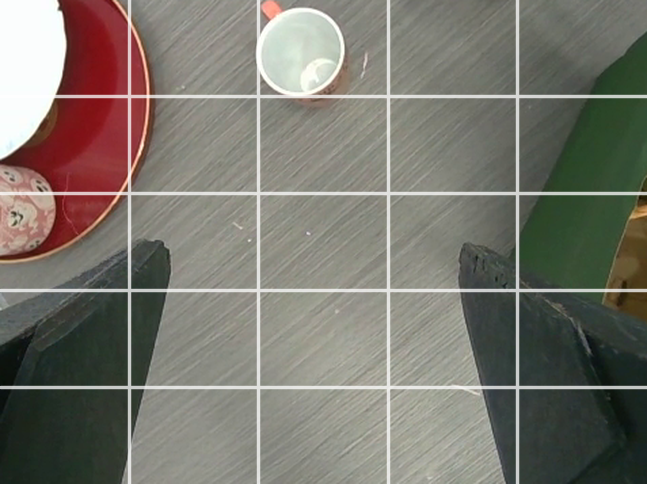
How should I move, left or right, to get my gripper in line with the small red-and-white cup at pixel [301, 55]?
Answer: left
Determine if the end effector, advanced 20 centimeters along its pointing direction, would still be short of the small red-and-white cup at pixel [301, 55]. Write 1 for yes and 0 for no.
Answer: 1
